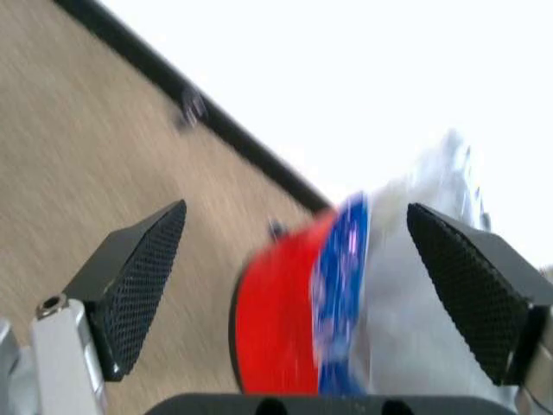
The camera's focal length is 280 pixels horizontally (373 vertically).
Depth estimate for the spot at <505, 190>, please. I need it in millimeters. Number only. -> 578
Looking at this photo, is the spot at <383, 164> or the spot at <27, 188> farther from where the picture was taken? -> spot at <383, 164>
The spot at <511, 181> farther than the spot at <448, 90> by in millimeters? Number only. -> 105
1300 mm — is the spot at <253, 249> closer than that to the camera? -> Yes.
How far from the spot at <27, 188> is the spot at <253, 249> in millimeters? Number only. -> 331
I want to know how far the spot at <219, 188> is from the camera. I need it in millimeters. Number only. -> 515
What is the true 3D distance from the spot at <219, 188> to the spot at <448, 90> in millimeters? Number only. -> 406
